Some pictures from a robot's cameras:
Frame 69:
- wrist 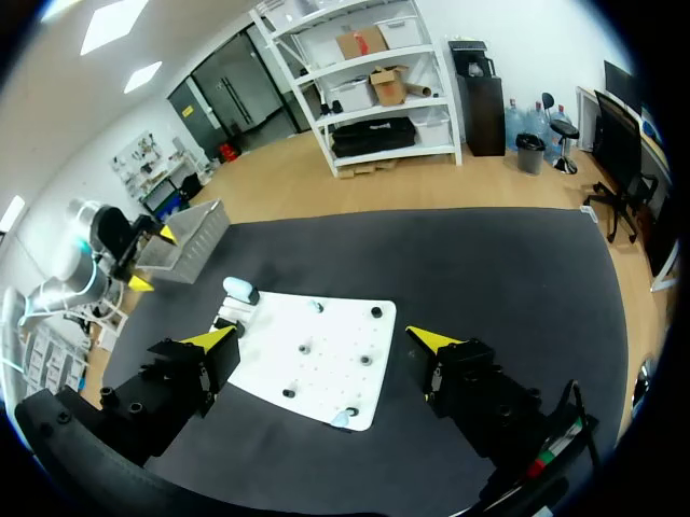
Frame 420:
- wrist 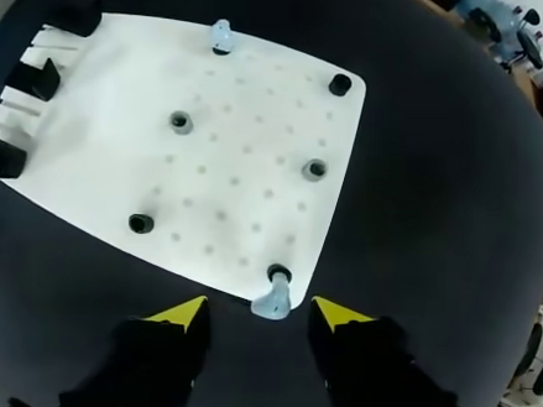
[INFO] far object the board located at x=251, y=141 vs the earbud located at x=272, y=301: the board
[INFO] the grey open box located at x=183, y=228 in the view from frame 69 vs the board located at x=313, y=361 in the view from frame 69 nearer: the board
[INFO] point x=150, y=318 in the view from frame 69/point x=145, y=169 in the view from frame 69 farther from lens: point x=145, y=169 in the view from frame 69
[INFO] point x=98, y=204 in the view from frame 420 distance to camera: 13.5 centimeters
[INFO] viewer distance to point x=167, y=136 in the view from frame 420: 14.3 centimeters
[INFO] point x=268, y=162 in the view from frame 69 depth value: 311.4 centimeters
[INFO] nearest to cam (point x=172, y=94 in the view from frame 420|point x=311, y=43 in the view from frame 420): point x=172, y=94 in the view from frame 420
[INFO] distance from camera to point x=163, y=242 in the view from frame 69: 65.1 centimeters
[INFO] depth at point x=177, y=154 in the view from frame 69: 357.1 centimeters
